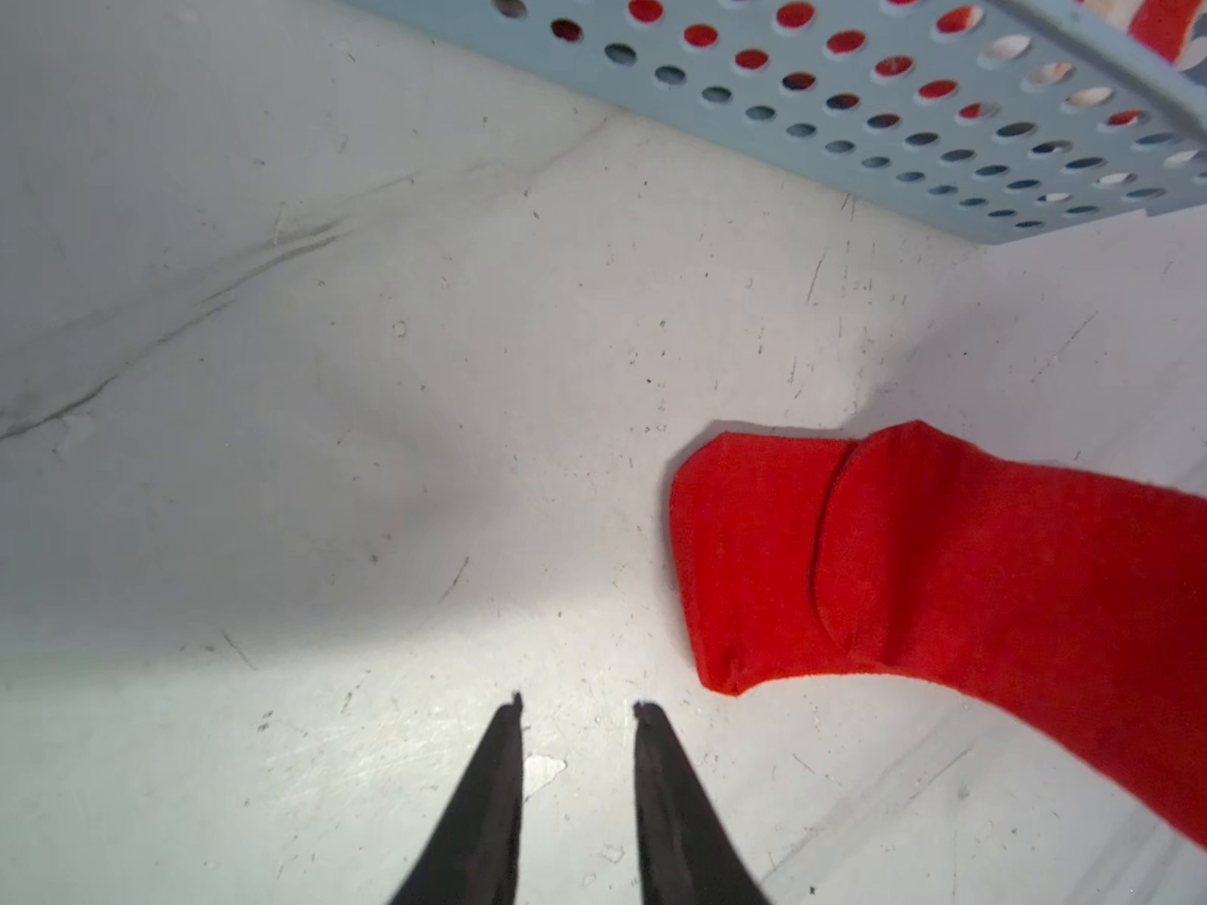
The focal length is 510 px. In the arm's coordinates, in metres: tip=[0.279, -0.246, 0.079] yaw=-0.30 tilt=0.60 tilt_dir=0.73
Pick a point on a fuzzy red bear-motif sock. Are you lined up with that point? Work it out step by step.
Fuzzy red bear-motif sock: pixel (1107, 605)
Going straight down, the gripper lands at: (521, 635)
Error right in the image ≈ 0.137 m
Error up in the image ≈ 0.013 m
Image right, in the arm's axes = (cos(yaw), sin(yaw)) = (cos(-0.30), sin(-0.30)) = (0.955, -0.296)
Image up, in the arm's axes = (-sin(yaw), cos(yaw)) = (0.296, 0.955)
Move = error right × image right + error up × image up = 0.137 × (0.955, -0.296) + 0.013 × (0.296, 0.955) = (0.135, -0.028) m
New position = tip + move = (0.279, -0.246) + (0.135, -0.028) = (0.414, -0.274) m
Distance to move = √(0.135² + (-0.028)²) = 0.138 m
Lined up (within 0.02 m)? 0.138 ≥ 0.02, so no
